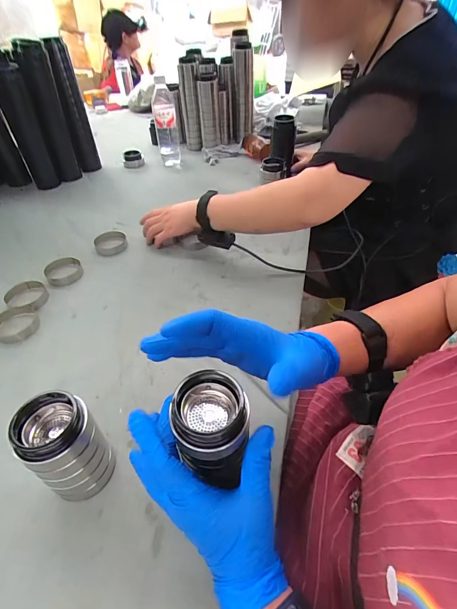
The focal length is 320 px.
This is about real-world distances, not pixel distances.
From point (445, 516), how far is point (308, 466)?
22.4 centimetres

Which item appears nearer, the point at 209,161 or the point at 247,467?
the point at 247,467

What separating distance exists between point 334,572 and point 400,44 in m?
0.695

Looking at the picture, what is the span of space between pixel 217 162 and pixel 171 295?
1.930ft

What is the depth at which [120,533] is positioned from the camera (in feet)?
1.023

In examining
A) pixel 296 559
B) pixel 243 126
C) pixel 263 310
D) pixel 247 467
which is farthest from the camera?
pixel 243 126

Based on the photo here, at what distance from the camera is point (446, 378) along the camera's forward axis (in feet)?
0.751

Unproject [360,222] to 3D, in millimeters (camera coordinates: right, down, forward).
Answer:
(275, -172, 681)

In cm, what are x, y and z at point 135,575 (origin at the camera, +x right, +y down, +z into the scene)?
(-8.2, 23.9, 28.9)

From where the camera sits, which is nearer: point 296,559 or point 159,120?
point 296,559

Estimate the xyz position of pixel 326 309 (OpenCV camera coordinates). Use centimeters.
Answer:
(34.8, 1.6, 115.7)

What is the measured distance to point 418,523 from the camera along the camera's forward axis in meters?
0.184

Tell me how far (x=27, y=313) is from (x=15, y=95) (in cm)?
60.4

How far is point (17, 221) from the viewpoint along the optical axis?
30.17 inches

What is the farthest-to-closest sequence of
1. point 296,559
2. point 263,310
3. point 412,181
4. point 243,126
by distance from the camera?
point 243,126 → point 412,181 → point 263,310 → point 296,559

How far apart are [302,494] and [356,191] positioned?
0.432 meters

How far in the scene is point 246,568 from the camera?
9.54 inches

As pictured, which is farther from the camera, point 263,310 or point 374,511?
point 263,310

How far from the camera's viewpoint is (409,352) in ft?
1.121

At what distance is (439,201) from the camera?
0.681 metres

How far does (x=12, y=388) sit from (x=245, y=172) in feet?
2.676

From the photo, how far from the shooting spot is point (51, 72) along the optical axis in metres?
0.801

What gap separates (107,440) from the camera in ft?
1.270
